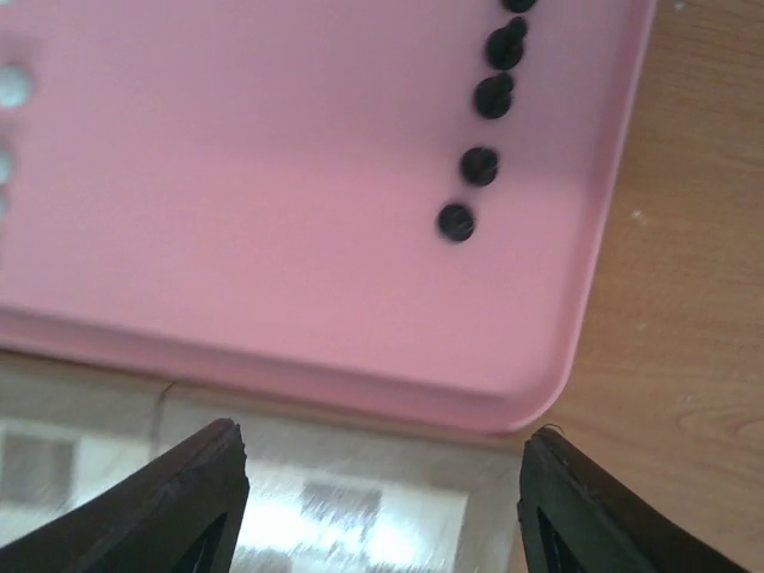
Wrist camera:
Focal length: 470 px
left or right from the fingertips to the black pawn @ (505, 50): right
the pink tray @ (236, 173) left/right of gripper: left
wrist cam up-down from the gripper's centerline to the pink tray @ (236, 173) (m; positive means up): 0.031
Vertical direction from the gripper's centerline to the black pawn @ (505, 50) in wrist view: up
